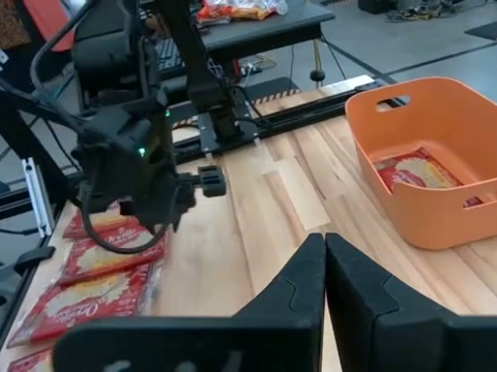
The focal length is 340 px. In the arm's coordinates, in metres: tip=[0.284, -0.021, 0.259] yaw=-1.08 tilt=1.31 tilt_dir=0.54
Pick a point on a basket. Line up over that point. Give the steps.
Basket: at (496, 153)
Where the gripper would land: below the image
Error right in the image: about 0.237 m
Error up in the image: about 0.326 m
Image right, in the arm's axes = (cos(yaw), sin(yaw)) = (cos(-1.08), sin(-1.08)) = (0.471, -0.882)
Image up, in the arm's axes = (-sin(yaw), cos(yaw)) = (0.882, 0.471)
Move = error right * image right + error up * image up = 0.237 * (0.471, -0.882) + 0.326 * (0.882, 0.471) = (0.399, -0.055) m
Target = tip + move = (0.284, -0.021) + (0.399, -0.055) = (0.683, -0.076) m
Length of the move = sqrt(0.399^2 + (-0.055)^2) = 0.403 m
Lined up before moving (within 0.02 m)? 0.403 >= 0.02, so no
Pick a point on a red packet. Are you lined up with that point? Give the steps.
Red packet: at (112, 296)
Where the gripper would land: below the image
Error right in the image: about -0.303 m
Error up in the image: about 0.197 m
Image right, in the arm's axes = (cos(yaw), sin(yaw)) = (cos(-1.08), sin(-1.08)) = (0.471, -0.882)
Image up, in the arm's axes = (-sin(yaw), cos(yaw)) = (0.882, 0.471)
Move = error right * image right + error up * image up = -0.303 * (0.471, -0.882) + 0.197 * (0.882, 0.471) = (0.031, 0.360) m
Target = tip + move = (0.284, -0.021) + (0.031, 0.360) = (0.315, 0.339) m
Length of the move = sqrt(0.031^2 + 0.360^2) = 0.361 m
Lined up (within 0.02 m)? 0.361 >= 0.02, so no
